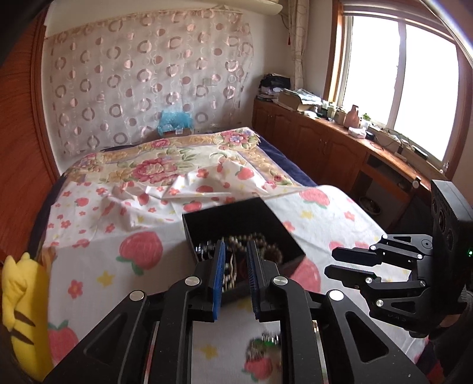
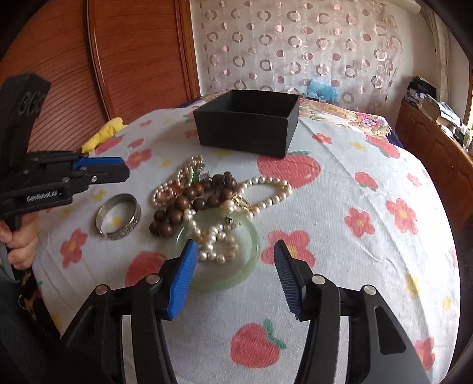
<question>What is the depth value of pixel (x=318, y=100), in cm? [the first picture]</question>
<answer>It's roughly 147.8 cm from the lens.</answer>
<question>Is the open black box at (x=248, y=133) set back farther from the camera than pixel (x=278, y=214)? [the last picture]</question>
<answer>Yes</answer>
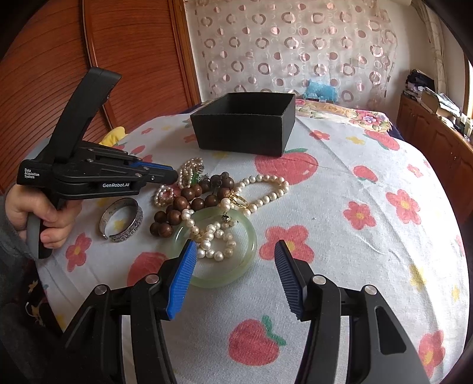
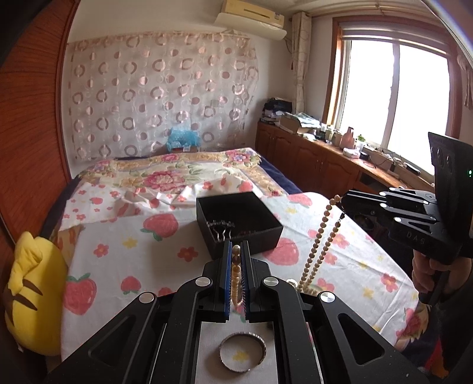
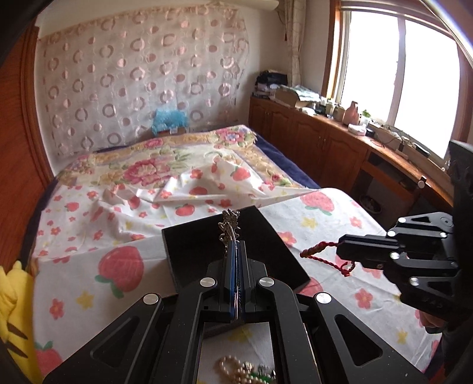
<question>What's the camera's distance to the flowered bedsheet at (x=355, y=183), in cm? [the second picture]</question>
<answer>Estimated at 18.6 cm.</answer>
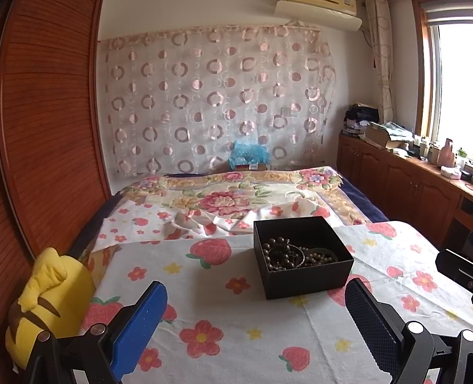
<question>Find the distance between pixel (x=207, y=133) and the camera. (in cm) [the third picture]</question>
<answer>Depth: 24.1 cm.</answer>
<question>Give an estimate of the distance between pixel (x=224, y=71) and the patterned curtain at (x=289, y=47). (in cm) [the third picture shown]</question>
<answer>About 84.1 cm, straight-line.</answer>
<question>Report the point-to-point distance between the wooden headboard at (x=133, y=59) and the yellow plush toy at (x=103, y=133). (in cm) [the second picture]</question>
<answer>Straight line: 56.8 cm.</answer>
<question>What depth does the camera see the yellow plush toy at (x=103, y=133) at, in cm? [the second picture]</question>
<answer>It's 51.0 cm away.</answer>
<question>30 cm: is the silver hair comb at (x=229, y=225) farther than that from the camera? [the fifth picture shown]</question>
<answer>No</answer>
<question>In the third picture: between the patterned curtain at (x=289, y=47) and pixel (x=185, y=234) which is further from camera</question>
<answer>The farther one is the patterned curtain at (x=289, y=47).</answer>
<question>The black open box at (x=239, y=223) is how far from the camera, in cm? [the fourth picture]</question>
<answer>Maybe 38.9 cm.</answer>
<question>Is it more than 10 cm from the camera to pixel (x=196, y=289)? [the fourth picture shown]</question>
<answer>No</answer>
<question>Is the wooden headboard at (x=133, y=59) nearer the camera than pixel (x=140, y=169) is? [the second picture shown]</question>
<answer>No</answer>
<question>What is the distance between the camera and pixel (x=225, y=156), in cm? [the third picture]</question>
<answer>Approximately 24.3 cm.</answer>
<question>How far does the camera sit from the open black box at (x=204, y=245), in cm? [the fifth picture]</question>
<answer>23.1 cm, roughly.</answer>
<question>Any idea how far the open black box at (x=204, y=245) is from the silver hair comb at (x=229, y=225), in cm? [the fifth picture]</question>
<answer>Straight line: 9.5 cm.</answer>
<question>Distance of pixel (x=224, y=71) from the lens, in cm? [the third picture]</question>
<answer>I'd estimate 180.3 cm.</answer>
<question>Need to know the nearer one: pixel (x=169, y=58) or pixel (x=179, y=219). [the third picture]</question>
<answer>I'd say pixel (x=179, y=219).</answer>
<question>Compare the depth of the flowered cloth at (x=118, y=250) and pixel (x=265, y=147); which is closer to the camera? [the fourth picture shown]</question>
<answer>That's the flowered cloth at (x=118, y=250).</answer>
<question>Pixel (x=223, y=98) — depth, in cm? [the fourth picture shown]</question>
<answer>I'd say 190.3 cm.</answer>
